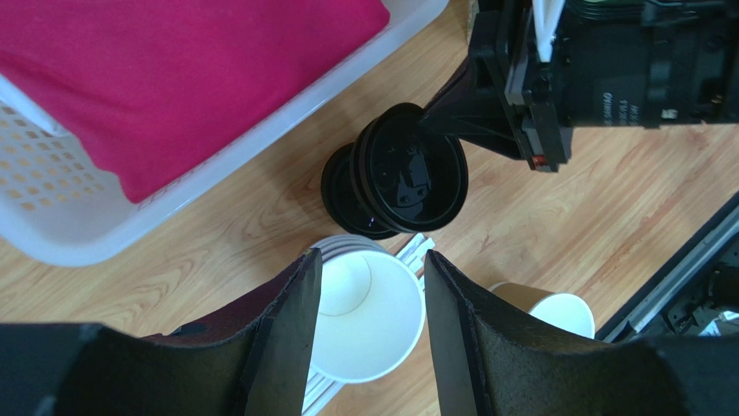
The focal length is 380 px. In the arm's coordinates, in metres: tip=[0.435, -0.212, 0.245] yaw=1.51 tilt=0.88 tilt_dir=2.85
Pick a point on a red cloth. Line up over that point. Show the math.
Red cloth: pixel (174, 70)
Going straight down, the gripper lands at: (311, 223)
Error right in the picture ≈ -0.103 m
Error up in the picture ≈ 0.110 m
Picture right, in the arm's axes = (cos(yaw), sin(yaw)) = (cos(1.51), sin(1.51)) = (0.061, 0.998)
Picture up, in the arm's axes = (-sin(yaw), cos(yaw)) = (-0.998, 0.061)
Move = error right * picture right + error up * picture up = -0.103 * (0.061, 0.998) + 0.110 * (-0.998, 0.061) = (-0.116, -0.096) m
Target = tip + move = (0.435, -0.212) + (-0.116, -0.096) = (0.319, -0.308) m
Distance to move = sqrt((-0.116)^2 + (-0.096)^2) = 0.151 m
Lined up to begin with (within 0.02 m)? 0.151 >= 0.02, so no
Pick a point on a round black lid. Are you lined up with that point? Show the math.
Round black lid: pixel (408, 178)
Going straight down, the gripper lands at: (311, 223)
Error right in the picture ≈ 0.058 m
Error up in the picture ≈ 0.041 m
Picture right, in the arm's axes = (cos(yaw), sin(yaw)) = (cos(1.51), sin(1.51)) = (0.061, 0.998)
Picture up, in the arm's axes = (-sin(yaw), cos(yaw)) = (-0.998, 0.061)
Move = error right * picture right + error up * picture up = 0.058 * (0.061, 0.998) + 0.041 * (-0.998, 0.061) = (-0.037, 0.060) m
Target = tip + move = (0.435, -0.212) + (-0.037, 0.060) = (0.398, -0.152) m
Distance to move = sqrt((-0.037)^2 + 0.060^2) = 0.070 m
Lined up (within 0.02 m)? 0.070 >= 0.02, so no
